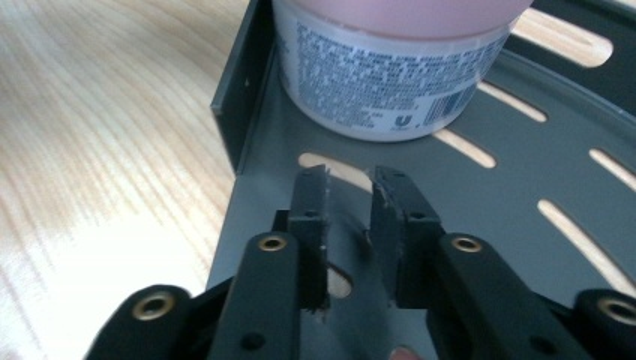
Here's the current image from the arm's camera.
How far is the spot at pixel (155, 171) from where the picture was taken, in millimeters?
128 millimeters
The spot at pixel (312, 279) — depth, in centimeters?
7.5 centimeters
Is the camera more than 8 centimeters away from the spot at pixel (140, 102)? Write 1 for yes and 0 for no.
1
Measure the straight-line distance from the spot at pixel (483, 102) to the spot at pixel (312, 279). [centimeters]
12.4 centimeters
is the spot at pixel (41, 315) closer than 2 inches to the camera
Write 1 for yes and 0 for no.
0
